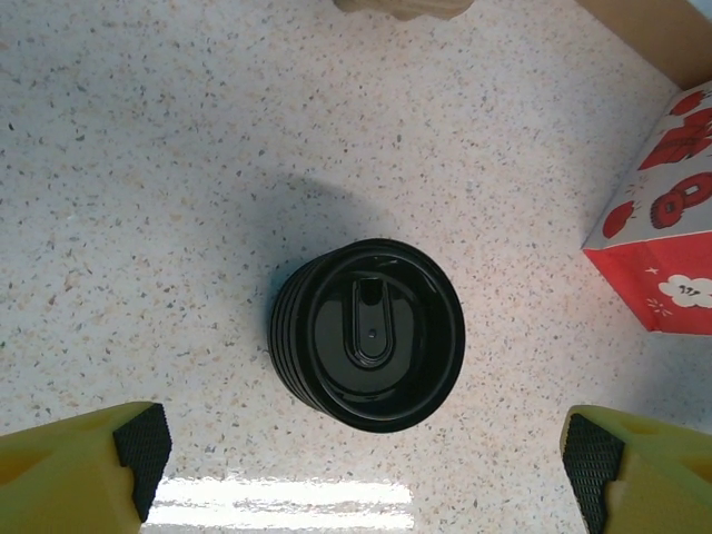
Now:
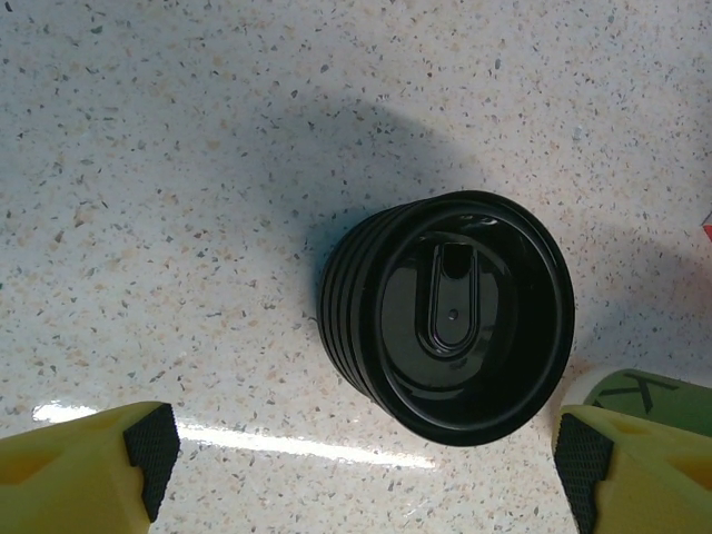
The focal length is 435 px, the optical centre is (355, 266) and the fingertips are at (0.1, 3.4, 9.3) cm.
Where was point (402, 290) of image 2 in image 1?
[331, 317]
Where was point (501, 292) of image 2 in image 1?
[414, 314]
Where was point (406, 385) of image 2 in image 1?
[340, 391]
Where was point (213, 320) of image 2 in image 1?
[182, 359]
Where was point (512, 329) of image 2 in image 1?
[423, 342]
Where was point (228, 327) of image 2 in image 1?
[196, 363]
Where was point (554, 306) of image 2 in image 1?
[449, 321]
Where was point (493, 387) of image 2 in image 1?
[411, 388]
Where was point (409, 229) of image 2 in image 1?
[329, 270]
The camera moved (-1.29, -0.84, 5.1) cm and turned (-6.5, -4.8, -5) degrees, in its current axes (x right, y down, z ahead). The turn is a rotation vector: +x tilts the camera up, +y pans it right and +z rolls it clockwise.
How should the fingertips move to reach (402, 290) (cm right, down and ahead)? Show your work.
Same point in image 1: (331, 317)
Lens distortion: small
With the camera's turn undone = (331, 317) rotated by (6.5, 4.8, 5) degrees = (365, 267)
Parallax in x = 365 - 402 = -37 px
Pixels from centre = 365 - 355 = 10 px
Depth = (focal length · move right - pixels from centre · move ahead) / parallax = (435 · (-1.29) - 10 · 5.1) / (-37) = (-561.15 - 51) / (-37) = -612.15 / (-37) = 16.5 cm
Right of the camera = (x - centre x) · depth / focal length = (402 - 355) · 16.5 / 435 = 1.8 cm
Down from the camera = (y - centre y) · depth / focal length = (290 - 266) · 16.5 / 435 = 0.9 cm
From the fingertips = (right, down, depth) - fingertips = (1.8, 0.9, 16.5) - (0.1, 3.4, 9.3) = (1.7, -2.5, 7.2) cm
Between the fingers? no
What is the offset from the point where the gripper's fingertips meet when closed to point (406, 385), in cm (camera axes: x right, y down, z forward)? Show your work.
Same point in image 1: (340, 391)
Lens distortion: small
With the camera's turn undone = (340, 391) rotated by (6.5, 4.8, 5) degrees = (368, 339)
Parallax in y = 339 - 385 = -46 px
Pixels from centre = 339 - 266 = 73 px
Depth = (focal length · move down - pixels from centre · move ahead) / parallax = (435 · (-0.84) - 73 · 5.1) / (-46) = (-365.4 - 372.3) / (-46) = -737.7 / (-46) = 16.0 cm
Right of the camera = (x - centre x) · depth / focal length = (406 - 355) · 16.0 / 435 = 1.9 cm
Down from the camera = (y - centre y) · depth / focal length = (385 - 266) · 16.0 / 435 = 4.4 cm
From the fingertips = (right, down, depth) - fingertips = (1.9, 4.4, 16.0) - (0.1, 3.4, 9.3) = (1.8, 1.0, 6.7) cm
Between the fingers? no
